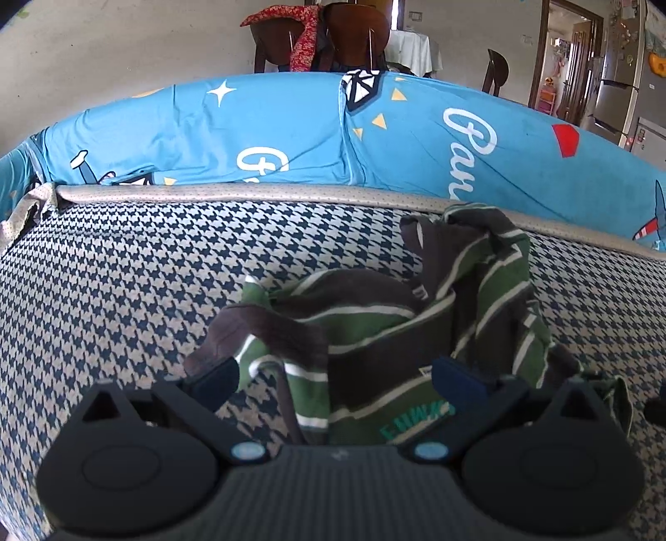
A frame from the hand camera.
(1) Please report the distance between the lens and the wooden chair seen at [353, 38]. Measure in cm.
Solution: 110
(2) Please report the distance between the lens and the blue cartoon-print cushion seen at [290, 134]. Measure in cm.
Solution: 40
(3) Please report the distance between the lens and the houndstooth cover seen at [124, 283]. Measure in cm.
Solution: 30
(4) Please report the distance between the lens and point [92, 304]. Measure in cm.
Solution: 27
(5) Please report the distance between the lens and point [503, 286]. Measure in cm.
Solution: 26
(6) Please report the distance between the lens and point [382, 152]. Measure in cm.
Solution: 40
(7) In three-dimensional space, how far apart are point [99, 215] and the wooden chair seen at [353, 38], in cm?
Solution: 134
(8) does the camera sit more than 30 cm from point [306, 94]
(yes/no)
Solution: yes
